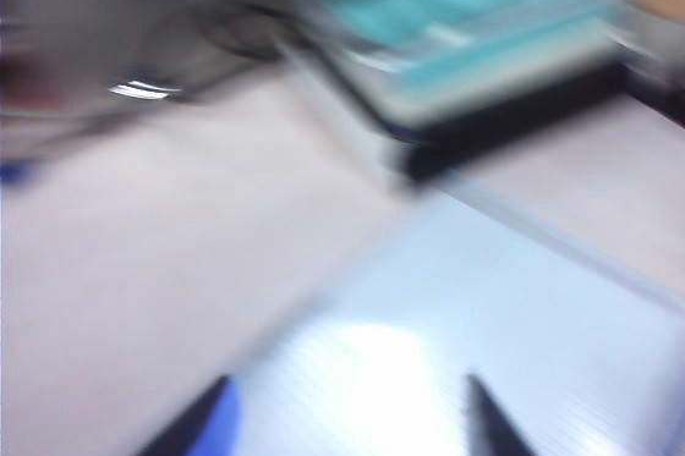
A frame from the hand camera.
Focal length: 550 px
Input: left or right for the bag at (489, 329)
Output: right
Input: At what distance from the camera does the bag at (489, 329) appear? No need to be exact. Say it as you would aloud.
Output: thirty-seven centimetres
